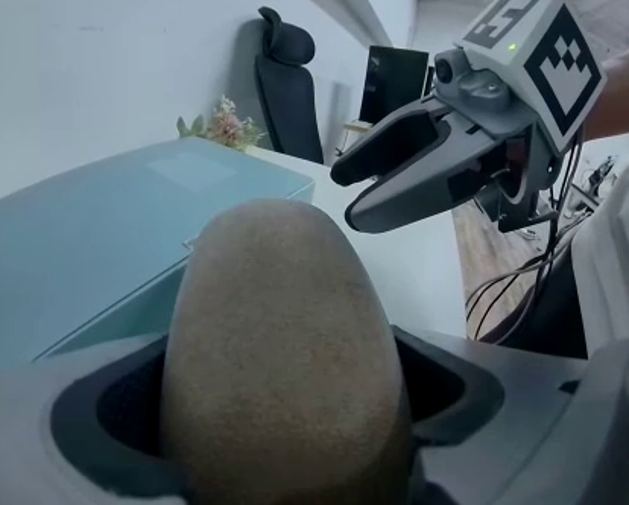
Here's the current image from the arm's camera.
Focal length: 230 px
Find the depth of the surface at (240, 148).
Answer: roughly 0.394 m
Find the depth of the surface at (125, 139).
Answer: roughly 0.372 m
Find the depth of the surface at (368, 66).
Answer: roughly 1.097 m
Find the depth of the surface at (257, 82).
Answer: roughly 0.507 m
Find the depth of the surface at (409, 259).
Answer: roughly 0.280 m
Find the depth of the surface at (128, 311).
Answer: roughly 0.113 m
